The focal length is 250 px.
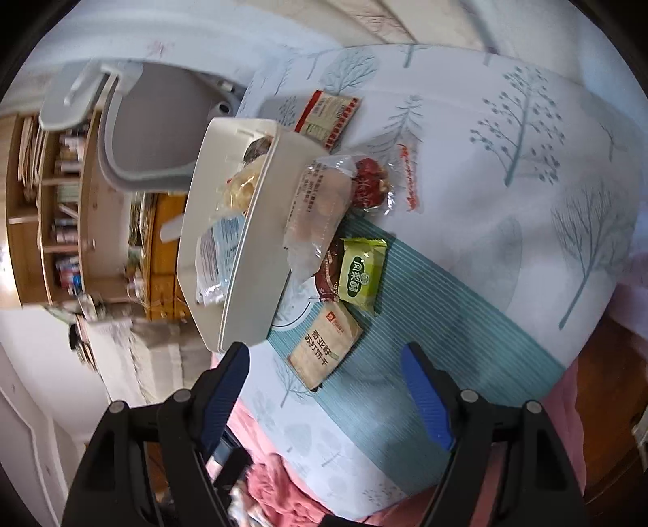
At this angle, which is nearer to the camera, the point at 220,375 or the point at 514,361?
the point at 220,375

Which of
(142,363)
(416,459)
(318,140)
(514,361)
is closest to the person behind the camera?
(514,361)

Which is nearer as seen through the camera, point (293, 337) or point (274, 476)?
point (293, 337)

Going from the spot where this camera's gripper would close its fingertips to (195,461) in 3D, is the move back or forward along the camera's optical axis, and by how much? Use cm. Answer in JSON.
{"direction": "back", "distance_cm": 8.2}

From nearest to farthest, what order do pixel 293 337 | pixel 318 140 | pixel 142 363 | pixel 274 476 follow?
pixel 318 140, pixel 293 337, pixel 274 476, pixel 142 363

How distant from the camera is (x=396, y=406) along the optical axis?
0.733ft

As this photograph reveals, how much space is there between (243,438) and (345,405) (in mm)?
823

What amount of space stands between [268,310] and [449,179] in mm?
272

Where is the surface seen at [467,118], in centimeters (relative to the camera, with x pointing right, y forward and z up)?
(12.6, 15.8, 14.1)

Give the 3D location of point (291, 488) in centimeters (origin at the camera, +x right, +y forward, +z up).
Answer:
(-10.9, 59.0, -68.4)

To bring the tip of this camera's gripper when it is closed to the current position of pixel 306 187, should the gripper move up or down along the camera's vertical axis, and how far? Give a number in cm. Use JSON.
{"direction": "up", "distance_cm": 10.8}

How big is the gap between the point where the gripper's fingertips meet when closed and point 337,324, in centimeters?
12.7

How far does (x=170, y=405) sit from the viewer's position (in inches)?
2.62

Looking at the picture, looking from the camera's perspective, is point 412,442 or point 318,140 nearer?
point 412,442

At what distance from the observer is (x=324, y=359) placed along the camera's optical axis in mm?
270

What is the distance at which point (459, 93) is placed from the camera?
0.157 metres

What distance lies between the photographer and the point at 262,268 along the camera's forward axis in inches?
11.06

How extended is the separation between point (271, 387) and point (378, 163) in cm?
36.2

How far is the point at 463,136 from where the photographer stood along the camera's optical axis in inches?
6.49

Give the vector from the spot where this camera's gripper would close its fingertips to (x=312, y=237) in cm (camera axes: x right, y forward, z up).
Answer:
(-1.1, 6.6, 6.9)

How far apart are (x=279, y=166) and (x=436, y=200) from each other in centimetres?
14.7

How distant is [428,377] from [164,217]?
1299mm

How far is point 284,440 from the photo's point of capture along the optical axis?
36.9cm

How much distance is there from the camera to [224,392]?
0.085m

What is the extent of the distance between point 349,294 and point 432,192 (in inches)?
4.84

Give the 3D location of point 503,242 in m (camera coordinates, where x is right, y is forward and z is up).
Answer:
(0.138, 0.154, 0.028)

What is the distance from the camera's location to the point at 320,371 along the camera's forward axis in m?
0.276
